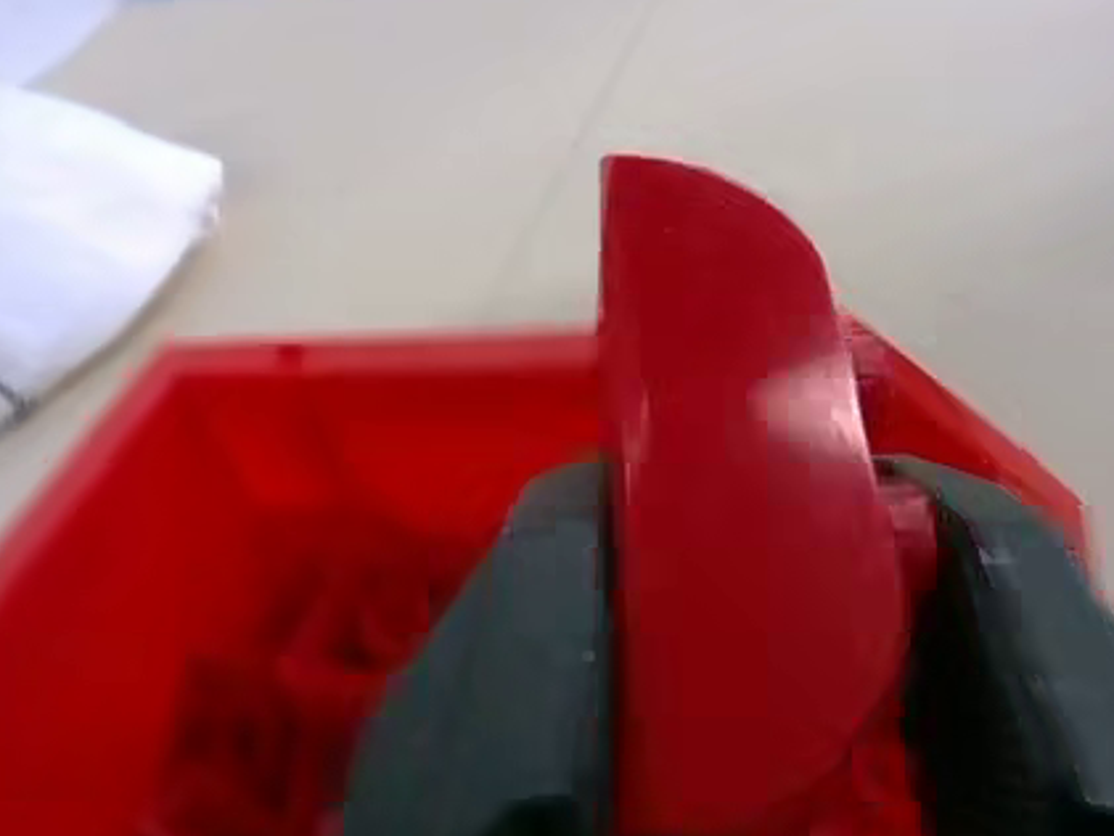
Query: Using only one horizontal arrow key, which one, left or right, walks a crosshair from the red half-round block located at (721, 527) onto the red blocks?
a. right b. left
Result: b. left
Query: If the red half-round block located at (721, 527) slides right in the image, does the sideways gap between it and the red blocks get smaller?
a. yes b. no
Result: b. no
